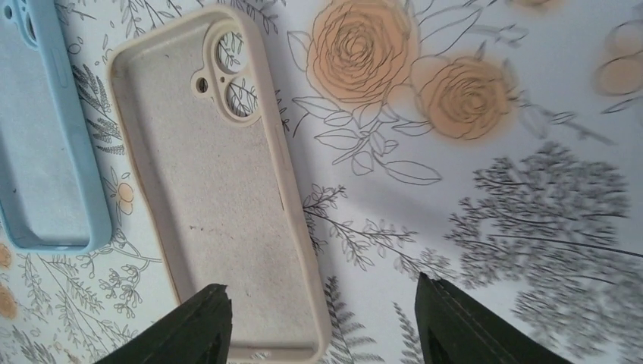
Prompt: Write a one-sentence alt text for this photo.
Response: Two phone cases, one beige and one blue, lie on a white floral-patterned surface beneath a robot gripper.

Prompt: Say whether the empty beige case near (212,197) is less than 6 in from the pincer tips.
Response: Yes

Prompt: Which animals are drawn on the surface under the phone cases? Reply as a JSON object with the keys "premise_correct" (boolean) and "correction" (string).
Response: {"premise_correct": false, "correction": "No animals can be seen drawn on the surface; it is patterned with flowers, leaves and branches."}

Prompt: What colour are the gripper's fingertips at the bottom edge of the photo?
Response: The gripper's fingertips are black.

